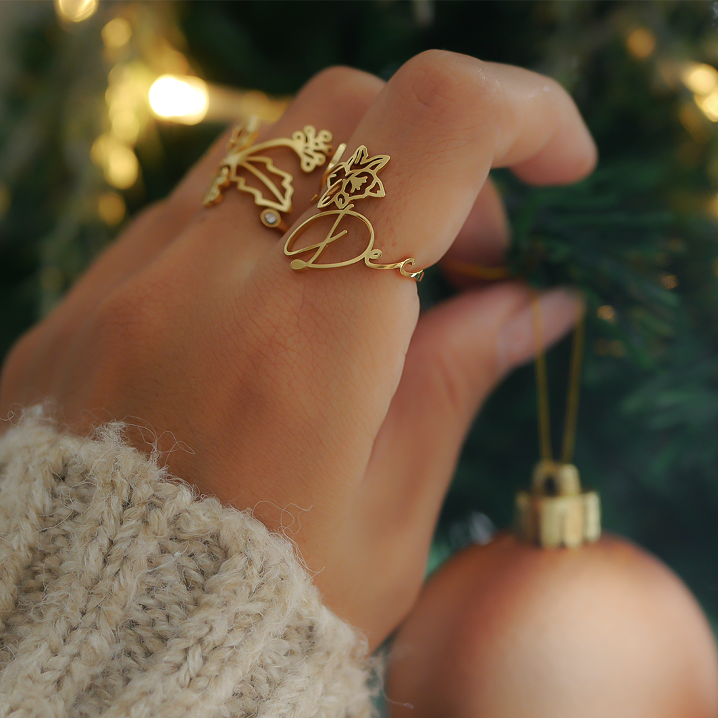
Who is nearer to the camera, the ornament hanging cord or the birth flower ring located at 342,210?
The birth flower ring.
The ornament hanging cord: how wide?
9 mm.
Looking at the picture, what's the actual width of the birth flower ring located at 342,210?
20 mm.
